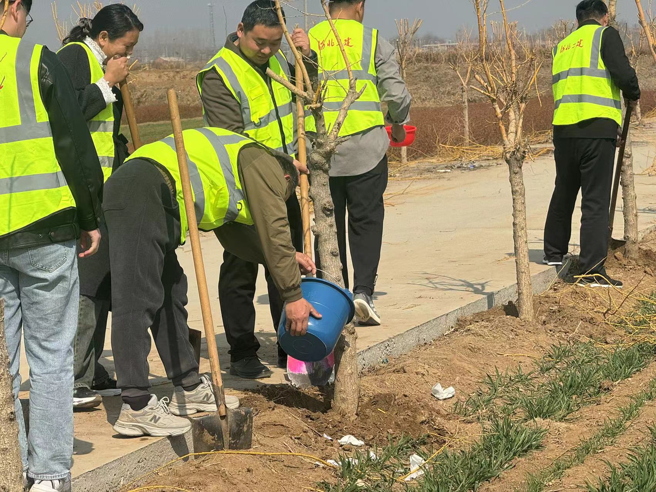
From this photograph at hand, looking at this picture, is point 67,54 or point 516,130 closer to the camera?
point 67,54

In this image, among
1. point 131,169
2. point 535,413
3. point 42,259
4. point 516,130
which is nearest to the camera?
point 42,259

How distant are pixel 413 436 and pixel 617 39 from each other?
4.31m

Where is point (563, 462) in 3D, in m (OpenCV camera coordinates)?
(1.03, 0.95, 3.73)

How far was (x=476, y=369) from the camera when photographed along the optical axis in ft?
17.2

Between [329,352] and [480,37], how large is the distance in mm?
2594

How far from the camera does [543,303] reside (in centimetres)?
654

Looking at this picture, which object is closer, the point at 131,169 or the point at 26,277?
the point at 26,277

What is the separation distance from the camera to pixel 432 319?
5879mm

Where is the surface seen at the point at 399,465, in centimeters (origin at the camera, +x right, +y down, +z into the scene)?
(32, 99, 384)

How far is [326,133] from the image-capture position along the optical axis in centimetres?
420

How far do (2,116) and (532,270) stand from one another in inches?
210

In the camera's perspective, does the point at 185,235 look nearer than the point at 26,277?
No

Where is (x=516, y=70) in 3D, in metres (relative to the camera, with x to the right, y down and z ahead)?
(1.24, -1.15, 5.59)

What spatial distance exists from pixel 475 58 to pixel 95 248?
11.4 feet

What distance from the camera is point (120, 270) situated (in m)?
3.67

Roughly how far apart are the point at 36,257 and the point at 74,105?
1.88 feet

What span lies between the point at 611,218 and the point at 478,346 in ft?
10.1

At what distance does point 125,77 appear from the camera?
14.7 feet

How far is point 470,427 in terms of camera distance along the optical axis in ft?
14.4

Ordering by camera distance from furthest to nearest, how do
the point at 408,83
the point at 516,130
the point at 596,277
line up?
the point at 408,83 > the point at 596,277 > the point at 516,130

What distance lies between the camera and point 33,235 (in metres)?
3.01

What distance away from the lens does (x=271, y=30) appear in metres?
4.54
